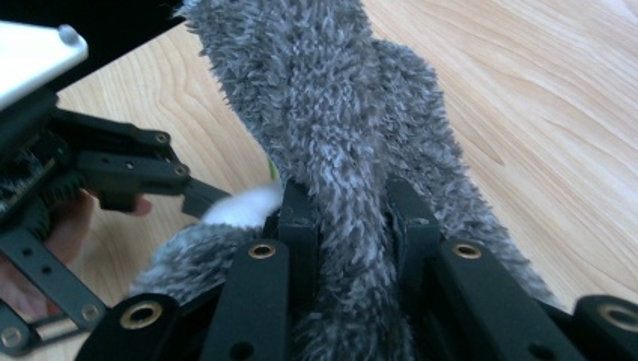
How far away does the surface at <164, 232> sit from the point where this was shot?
24.3 centimeters.
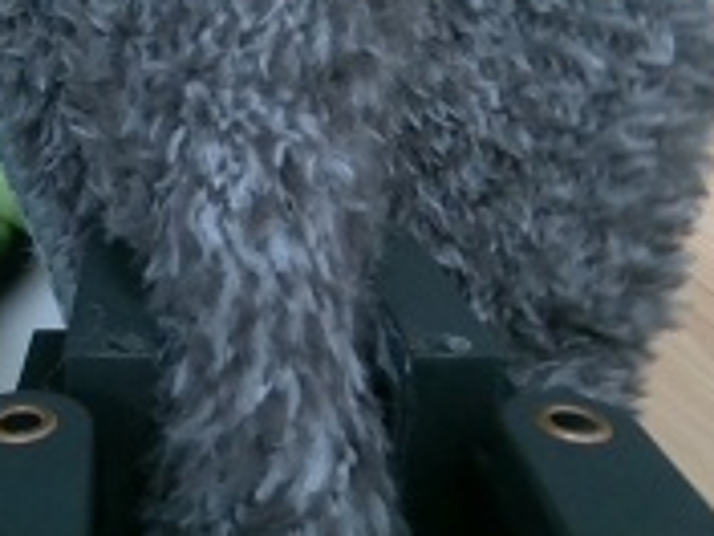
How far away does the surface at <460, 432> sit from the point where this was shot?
8.0 centimeters.
